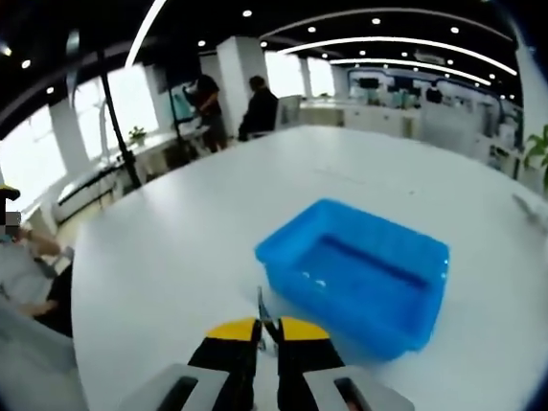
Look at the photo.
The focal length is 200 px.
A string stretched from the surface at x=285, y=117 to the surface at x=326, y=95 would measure 382.2 centimetres.
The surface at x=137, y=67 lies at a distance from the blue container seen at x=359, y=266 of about 438.2 centimetres.
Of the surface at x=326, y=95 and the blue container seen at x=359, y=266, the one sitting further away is the surface at x=326, y=95.
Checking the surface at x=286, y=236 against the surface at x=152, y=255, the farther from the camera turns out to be the surface at x=152, y=255.
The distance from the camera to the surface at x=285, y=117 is 175.8 centimetres.
